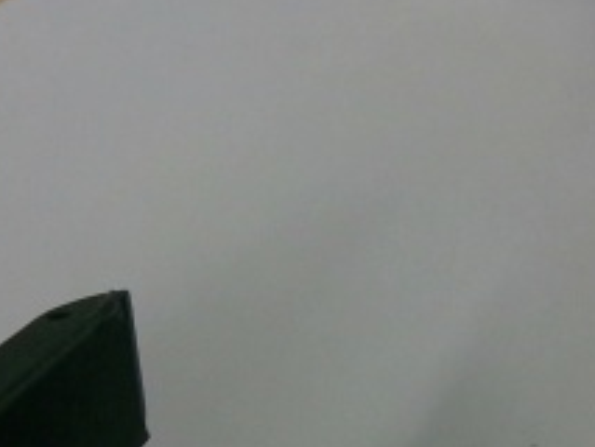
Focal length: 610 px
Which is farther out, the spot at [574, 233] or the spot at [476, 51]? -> the spot at [476, 51]
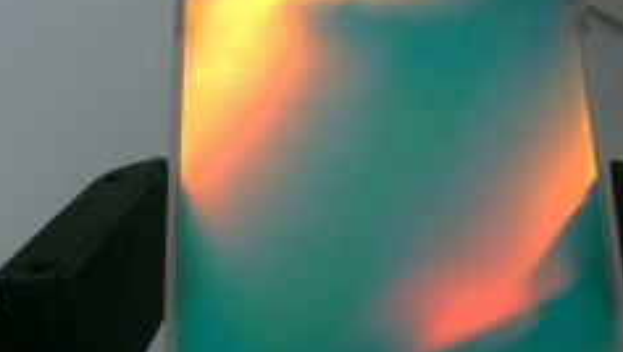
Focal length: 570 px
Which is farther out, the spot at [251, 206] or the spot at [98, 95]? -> the spot at [98, 95]
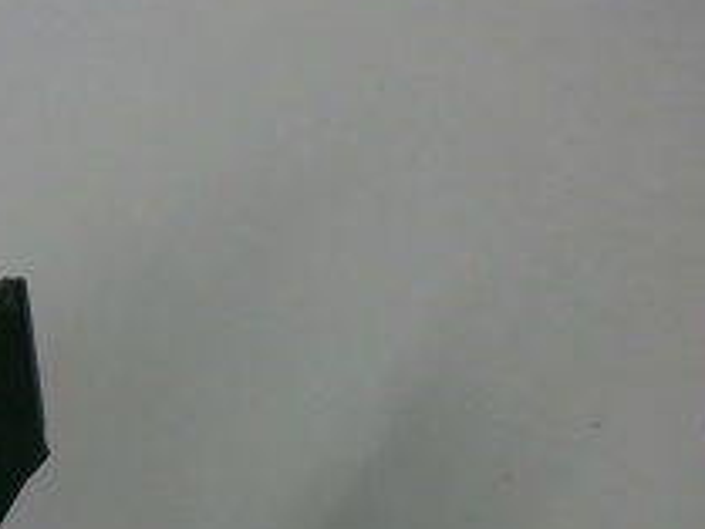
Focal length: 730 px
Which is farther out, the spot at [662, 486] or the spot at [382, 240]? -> the spot at [382, 240]
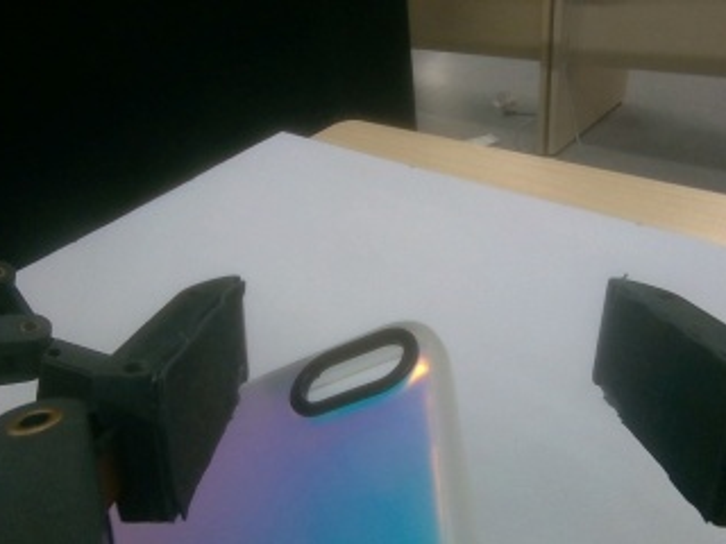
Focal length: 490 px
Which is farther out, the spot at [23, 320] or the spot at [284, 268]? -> the spot at [284, 268]
